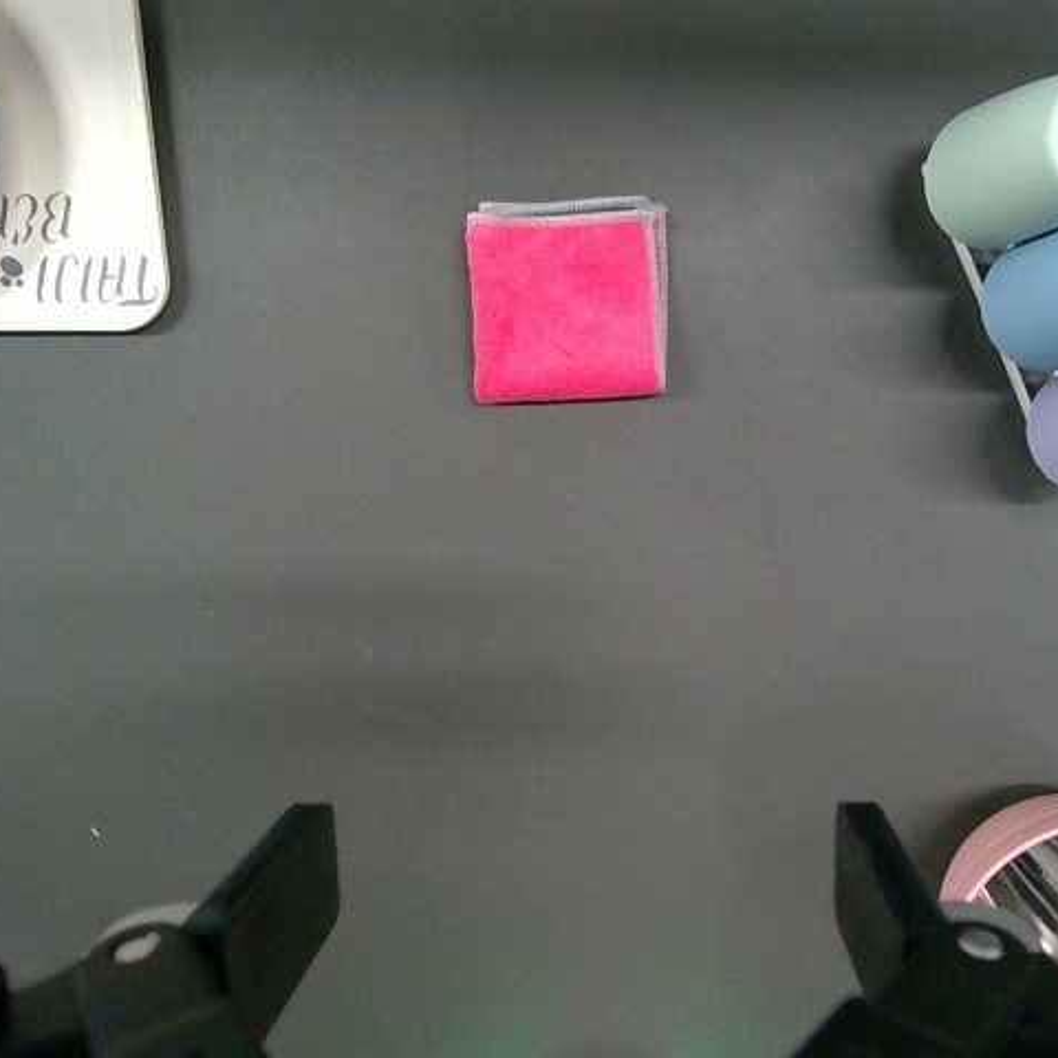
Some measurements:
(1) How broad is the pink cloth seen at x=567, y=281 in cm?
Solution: 11.8
